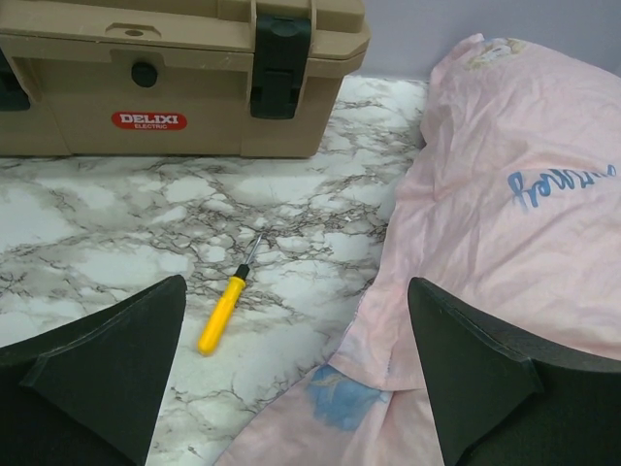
From where the camera stands, is the yellow-handled screwdriver located at 225,309 or the spot at pixel 535,354 closer?
spot at pixel 535,354
Depth check: is the spot at pixel 451,315 in front of the spot at pixel 553,30 from the camera's point of view?
Yes
Give the depth of the spot at pixel 530,139 relative to the camera. Use meters. Number only.
0.349
Let me know the depth of the spot at pixel 147,374. Use meters. Number only.
0.115
